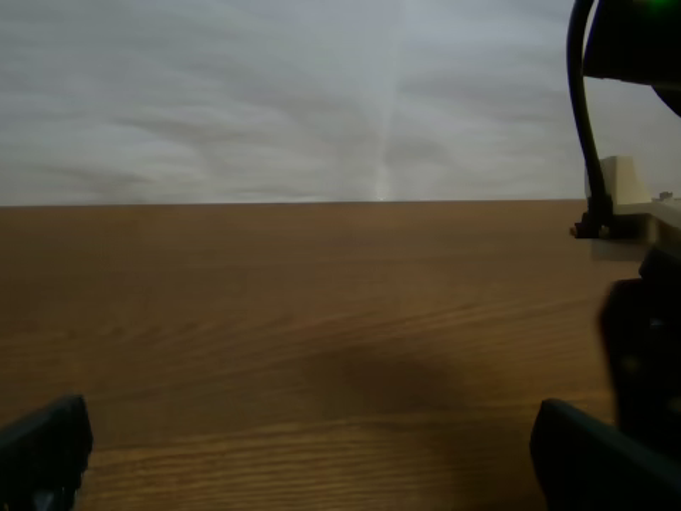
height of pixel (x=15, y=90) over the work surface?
around 14.4 cm
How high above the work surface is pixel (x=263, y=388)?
around 0.0 cm
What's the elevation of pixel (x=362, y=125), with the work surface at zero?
around 11.2 cm
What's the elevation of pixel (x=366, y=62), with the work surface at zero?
around 19.3 cm
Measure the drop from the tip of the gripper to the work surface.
around 17.8 cm
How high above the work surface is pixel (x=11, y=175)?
around 4.2 cm
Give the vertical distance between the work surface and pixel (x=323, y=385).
around 0.0 cm
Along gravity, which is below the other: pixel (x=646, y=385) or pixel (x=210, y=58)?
pixel (x=646, y=385)
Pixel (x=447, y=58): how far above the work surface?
around 20.3 cm
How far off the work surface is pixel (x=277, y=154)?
around 7.1 cm
